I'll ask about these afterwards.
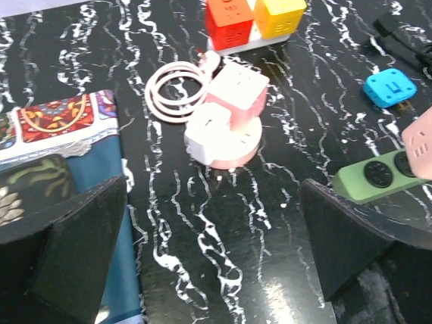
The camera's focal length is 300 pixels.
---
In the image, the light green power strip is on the right.
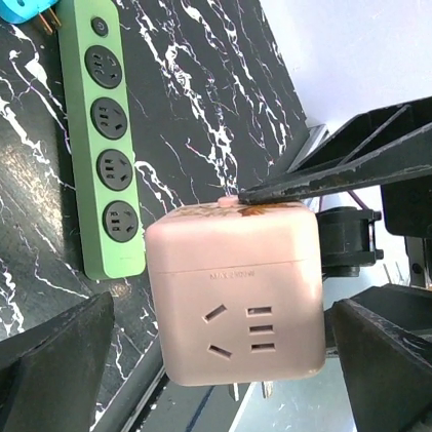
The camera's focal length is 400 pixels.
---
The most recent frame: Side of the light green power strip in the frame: left.
